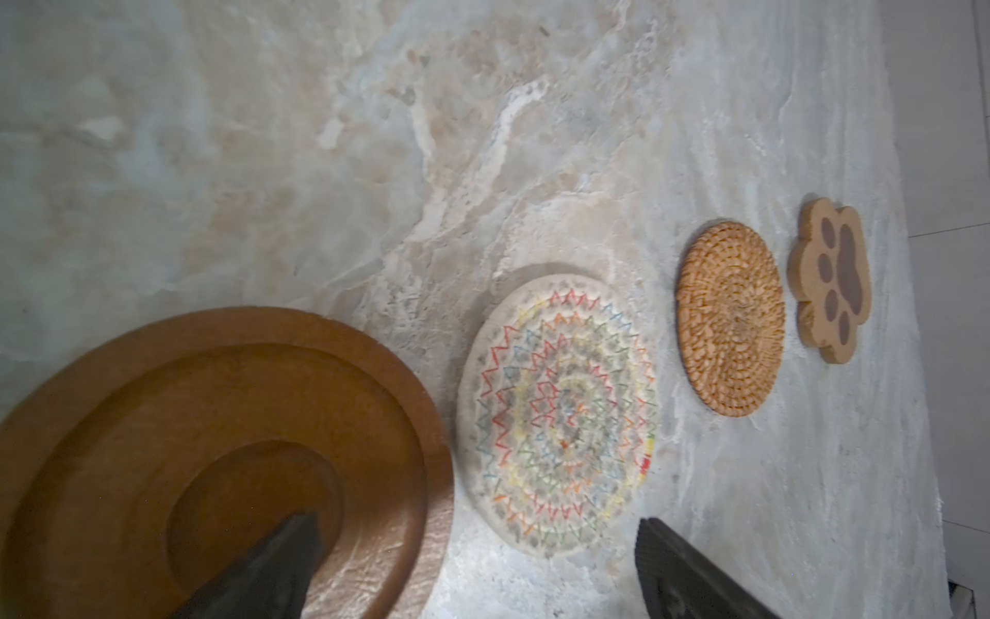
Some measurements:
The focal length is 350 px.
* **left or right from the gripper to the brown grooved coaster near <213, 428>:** left
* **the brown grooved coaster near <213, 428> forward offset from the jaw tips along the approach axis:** 1 cm
